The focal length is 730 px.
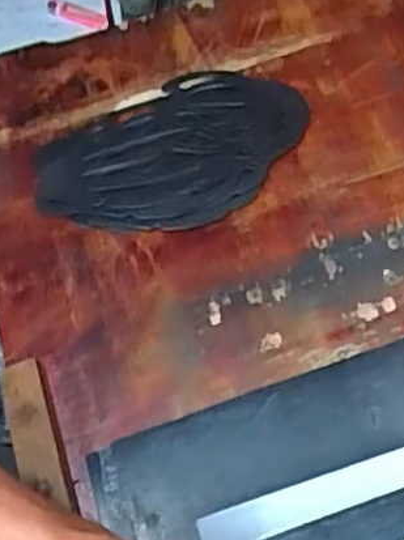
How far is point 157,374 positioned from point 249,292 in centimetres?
10.7

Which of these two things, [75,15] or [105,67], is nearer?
[105,67]

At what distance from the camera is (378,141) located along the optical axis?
0.698m

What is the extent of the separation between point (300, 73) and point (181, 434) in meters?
0.391

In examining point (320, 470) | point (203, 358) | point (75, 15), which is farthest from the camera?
point (75, 15)

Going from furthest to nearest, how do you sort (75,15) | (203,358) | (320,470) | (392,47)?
(75,15)
(392,47)
(203,358)
(320,470)

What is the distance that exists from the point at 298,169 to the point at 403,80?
14.1cm

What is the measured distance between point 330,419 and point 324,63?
1.232 ft

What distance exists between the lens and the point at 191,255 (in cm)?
65.9

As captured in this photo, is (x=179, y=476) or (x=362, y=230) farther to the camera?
(x=362, y=230)

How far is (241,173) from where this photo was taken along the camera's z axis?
0.682 m

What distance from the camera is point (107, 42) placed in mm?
834

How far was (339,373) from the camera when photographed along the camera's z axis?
588 mm

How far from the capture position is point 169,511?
551 mm

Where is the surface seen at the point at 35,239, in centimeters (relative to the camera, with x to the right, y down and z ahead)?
(-15.3, -2.7, 69.4)

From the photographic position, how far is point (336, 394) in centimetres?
57.6

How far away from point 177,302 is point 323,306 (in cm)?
12.7

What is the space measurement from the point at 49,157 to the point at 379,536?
18.15 inches

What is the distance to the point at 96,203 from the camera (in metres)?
0.686

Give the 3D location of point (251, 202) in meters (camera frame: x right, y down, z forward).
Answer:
(0.046, -0.062, 0.681)

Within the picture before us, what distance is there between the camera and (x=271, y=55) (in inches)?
30.31

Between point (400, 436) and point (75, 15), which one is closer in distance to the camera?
point (400, 436)

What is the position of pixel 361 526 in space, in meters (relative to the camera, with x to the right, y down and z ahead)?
(0.112, 0.180, 0.500)
